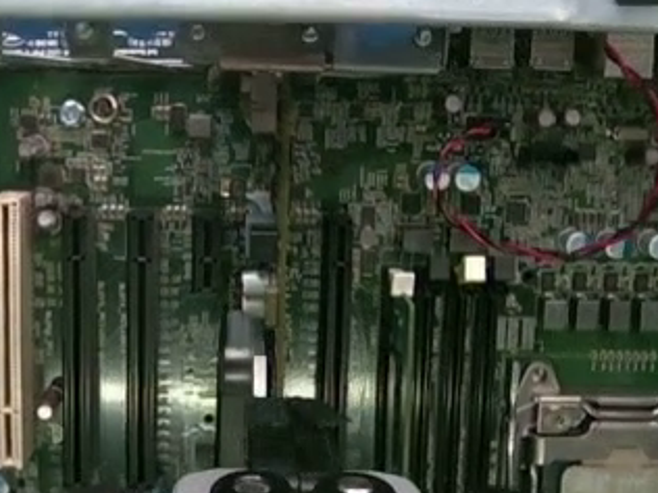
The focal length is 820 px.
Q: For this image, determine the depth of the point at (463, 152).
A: 262 mm.
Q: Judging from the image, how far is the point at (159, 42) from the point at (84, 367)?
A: 150 mm.
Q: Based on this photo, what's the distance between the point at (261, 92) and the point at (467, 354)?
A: 107 mm.
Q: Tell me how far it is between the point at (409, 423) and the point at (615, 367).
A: 70 mm.
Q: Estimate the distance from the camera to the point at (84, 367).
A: 263 mm.
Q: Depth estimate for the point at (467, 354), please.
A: 275 mm.
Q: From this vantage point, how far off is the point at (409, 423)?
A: 276 mm.
